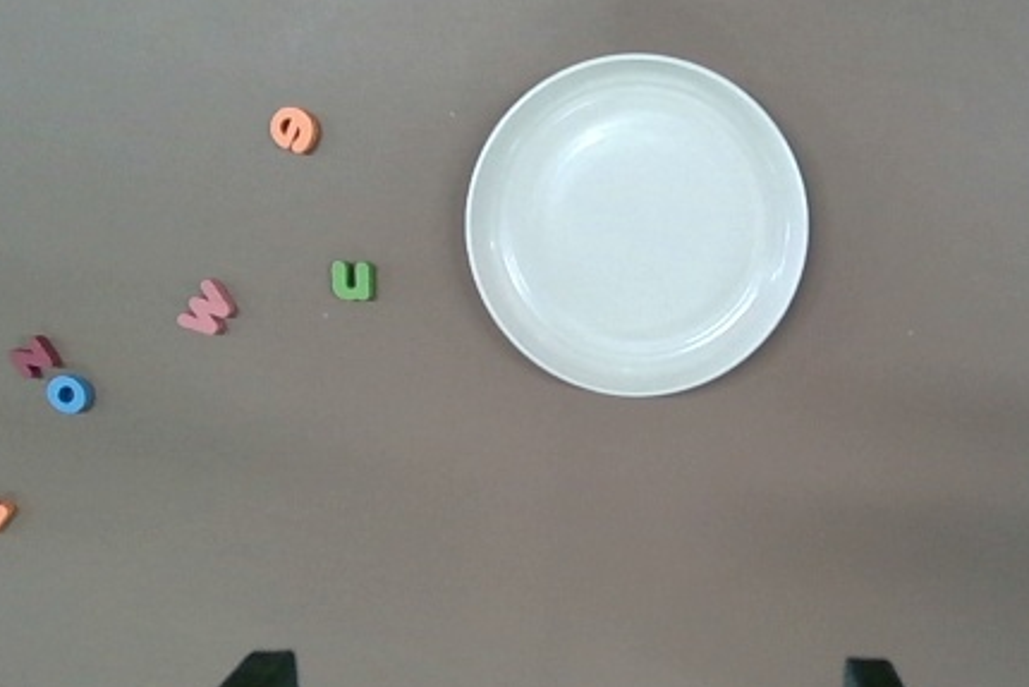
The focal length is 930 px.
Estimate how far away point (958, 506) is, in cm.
58.9
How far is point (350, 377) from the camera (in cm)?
59.0
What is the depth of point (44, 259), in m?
0.582
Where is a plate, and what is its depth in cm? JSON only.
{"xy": [637, 216], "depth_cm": 55.5}
